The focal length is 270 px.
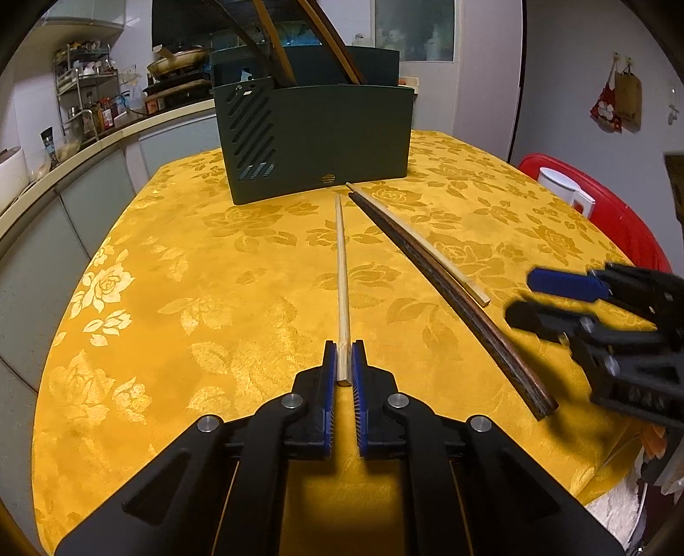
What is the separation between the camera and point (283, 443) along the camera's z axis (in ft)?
0.21

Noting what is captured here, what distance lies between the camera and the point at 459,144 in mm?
480

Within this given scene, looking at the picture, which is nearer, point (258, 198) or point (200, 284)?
point (200, 284)

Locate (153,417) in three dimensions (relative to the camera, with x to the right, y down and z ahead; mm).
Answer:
(-96, 70, 97)

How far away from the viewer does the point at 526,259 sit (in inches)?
7.54

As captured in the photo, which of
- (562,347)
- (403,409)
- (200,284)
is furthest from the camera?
(200,284)

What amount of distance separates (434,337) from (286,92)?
9.18 inches

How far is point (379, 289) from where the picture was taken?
16.5 centimetres

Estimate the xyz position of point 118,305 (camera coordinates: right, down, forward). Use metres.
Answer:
(-0.172, 0.020, 0.152)

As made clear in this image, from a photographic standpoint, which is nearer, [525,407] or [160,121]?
[525,407]

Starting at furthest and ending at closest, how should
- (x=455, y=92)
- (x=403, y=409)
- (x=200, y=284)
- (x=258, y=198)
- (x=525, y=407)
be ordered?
(x=455, y=92)
(x=258, y=198)
(x=200, y=284)
(x=525, y=407)
(x=403, y=409)

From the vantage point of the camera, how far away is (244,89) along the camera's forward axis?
18.2 centimetres

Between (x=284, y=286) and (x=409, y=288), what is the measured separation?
0.259ft

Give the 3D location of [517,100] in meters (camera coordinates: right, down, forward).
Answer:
(0.678, -0.691, 0.691)

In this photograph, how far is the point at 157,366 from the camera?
119 millimetres

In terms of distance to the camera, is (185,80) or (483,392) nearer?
(483,392)

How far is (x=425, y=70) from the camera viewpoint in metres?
0.77

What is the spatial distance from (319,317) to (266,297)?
0.04 meters

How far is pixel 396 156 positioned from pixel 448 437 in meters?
0.29

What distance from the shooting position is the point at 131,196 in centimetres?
78.9

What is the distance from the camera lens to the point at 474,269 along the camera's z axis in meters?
0.18

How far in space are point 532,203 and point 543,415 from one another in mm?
299

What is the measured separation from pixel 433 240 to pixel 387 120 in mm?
148
